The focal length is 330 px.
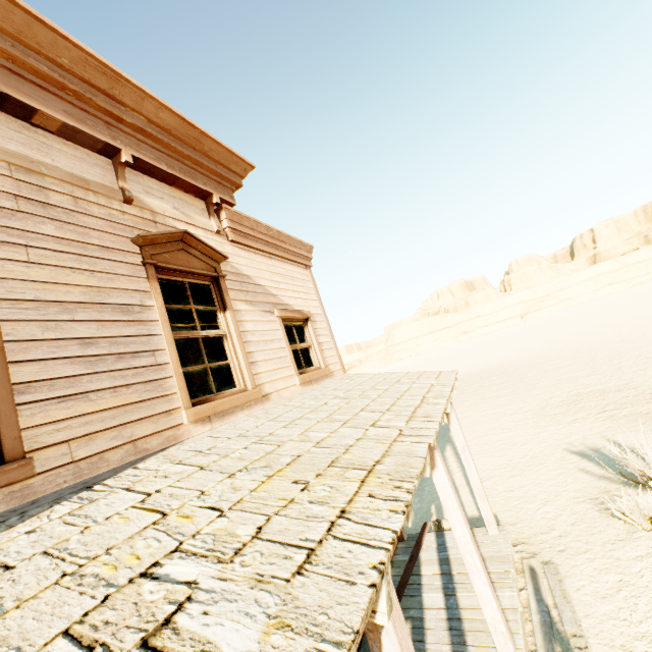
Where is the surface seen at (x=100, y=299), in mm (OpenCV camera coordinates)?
(-2121, -254, 3064)

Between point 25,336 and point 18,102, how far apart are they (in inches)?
83.5

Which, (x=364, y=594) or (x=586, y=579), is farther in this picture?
(x=586, y=579)

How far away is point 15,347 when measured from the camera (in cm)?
239

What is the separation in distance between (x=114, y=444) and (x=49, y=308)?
49.0 inches

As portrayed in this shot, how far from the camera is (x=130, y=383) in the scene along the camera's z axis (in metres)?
3.03

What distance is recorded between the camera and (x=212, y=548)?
1491mm

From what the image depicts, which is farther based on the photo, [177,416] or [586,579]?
[586,579]

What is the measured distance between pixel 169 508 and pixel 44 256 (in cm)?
239

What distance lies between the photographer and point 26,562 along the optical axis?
4.91 ft

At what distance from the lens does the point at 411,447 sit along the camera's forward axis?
8.39ft

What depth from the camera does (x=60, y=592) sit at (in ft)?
4.24

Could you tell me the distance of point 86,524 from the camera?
1.80m

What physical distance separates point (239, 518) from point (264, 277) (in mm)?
4497

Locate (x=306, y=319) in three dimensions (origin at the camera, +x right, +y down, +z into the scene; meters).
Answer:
(-0.41, -0.14, 6.68)

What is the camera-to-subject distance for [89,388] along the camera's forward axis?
107 inches

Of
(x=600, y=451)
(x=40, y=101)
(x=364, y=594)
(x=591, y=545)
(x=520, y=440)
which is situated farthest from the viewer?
(x=520, y=440)

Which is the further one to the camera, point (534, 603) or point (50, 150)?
point (534, 603)

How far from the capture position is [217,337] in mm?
4559

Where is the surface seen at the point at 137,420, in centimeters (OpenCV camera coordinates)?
(-172, 86, 296)

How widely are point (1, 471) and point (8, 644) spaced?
4.65 feet

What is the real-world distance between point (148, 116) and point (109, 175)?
916mm

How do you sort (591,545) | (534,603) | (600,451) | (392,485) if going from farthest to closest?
1. (600,451)
2. (591,545)
3. (534,603)
4. (392,485)
